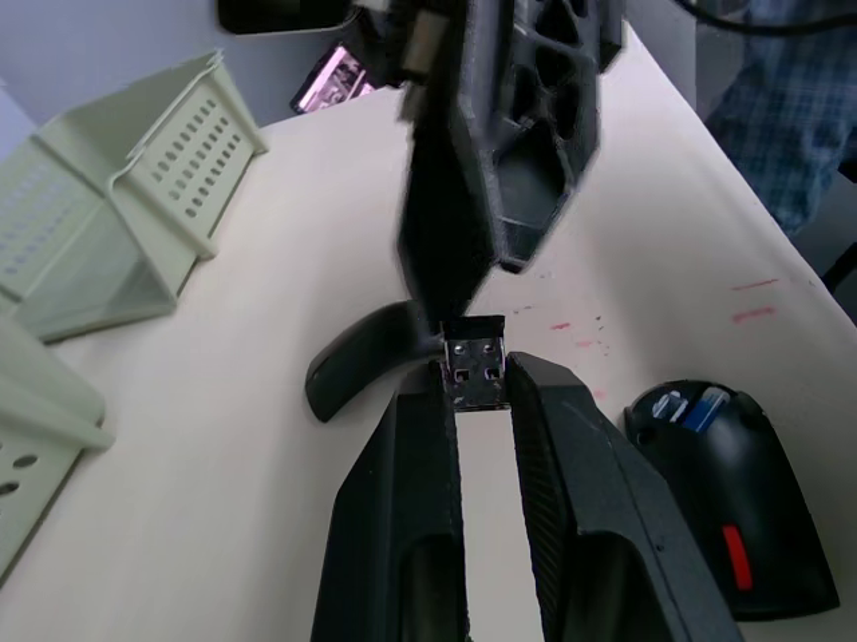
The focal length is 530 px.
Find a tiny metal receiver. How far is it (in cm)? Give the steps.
Position in the image: (474, 371)
Edges: (473, 317), (477, 410)
Span in pixels = sqrt((477 - 473)^2 + (410 - 317)^2) = 93 px
Physical span ≈ 1.9 cm
Depth = focal length * physical span / span in pixels = 530 * 1.9 / 93 = 10.8 cm
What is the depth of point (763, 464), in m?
0.20
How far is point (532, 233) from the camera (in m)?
0.10
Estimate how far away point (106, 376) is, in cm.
44.7
